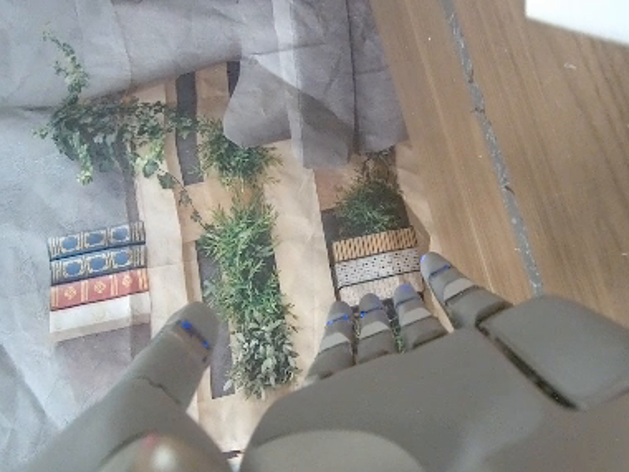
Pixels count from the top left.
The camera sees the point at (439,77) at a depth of 0.349 meters.
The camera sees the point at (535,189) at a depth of 0.214 meters.
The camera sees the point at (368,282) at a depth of 0.510 meters.
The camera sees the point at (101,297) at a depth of 0.563 meters.
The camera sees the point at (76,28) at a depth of 0.677 meters.
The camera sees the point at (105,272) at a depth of 0.570 meters.
